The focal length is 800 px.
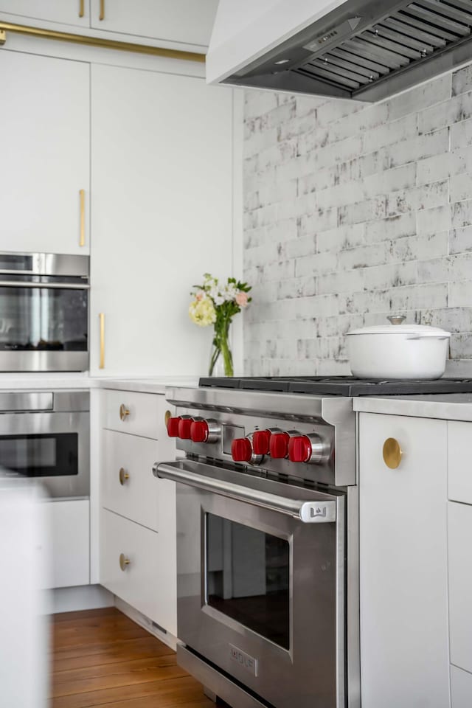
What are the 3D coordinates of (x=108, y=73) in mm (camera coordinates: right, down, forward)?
(-508, -1115, 3176)

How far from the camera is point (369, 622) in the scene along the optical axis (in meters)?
1.50

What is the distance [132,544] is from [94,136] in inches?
62.5

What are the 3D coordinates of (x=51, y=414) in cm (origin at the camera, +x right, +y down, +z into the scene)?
(-69, 23, 300)

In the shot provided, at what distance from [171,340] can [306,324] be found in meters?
0.68

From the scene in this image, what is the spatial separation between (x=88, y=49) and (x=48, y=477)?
167 centimetres

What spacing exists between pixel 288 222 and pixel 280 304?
0.31 metres

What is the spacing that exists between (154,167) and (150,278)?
0.46 meters

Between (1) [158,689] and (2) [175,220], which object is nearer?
(1) [158,689]

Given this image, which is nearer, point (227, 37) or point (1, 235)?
point (227, 37)

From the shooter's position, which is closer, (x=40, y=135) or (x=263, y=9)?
(x=263, y=9)

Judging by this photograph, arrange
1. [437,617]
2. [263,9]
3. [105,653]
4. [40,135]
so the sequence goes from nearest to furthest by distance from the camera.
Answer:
[437,617] < [263,9] < [105,653] < [40,135]

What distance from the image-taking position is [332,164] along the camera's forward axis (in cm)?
272

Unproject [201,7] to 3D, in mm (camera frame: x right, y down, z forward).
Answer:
(-140, -1410, 3256)

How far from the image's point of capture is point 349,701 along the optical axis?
59.5 inches

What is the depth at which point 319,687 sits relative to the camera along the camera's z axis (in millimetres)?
1563

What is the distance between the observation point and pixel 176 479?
210 cm

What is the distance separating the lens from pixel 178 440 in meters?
2.32

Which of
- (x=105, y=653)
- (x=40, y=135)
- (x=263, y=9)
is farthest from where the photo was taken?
(x=40, y=135)

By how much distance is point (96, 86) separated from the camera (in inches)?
124

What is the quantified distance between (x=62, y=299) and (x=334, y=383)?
1660mm

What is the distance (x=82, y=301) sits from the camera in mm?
3145

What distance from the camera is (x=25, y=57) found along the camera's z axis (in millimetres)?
3035
